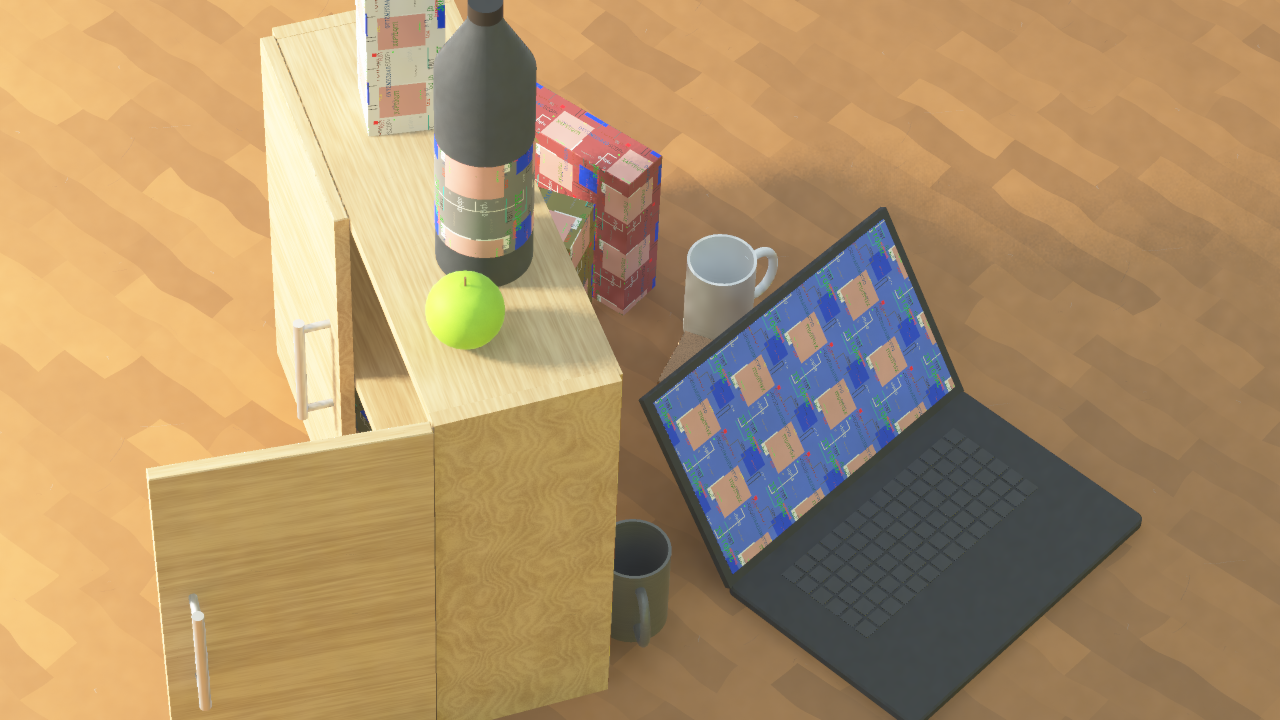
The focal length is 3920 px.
How far off is the laptop at x=873, y=482 from whoever took this picture, in meters?
=> 3.93 meters
which is nearer, the bottle at x=484, y=147 or the spot at pixel x=692, y=278
=> The bottle at x=484, y=147
Estimate the distance that separates the bottle at x=484, y=147 and the laptop at x=873, y=482. Answer in meters.
=> 0.75 meters
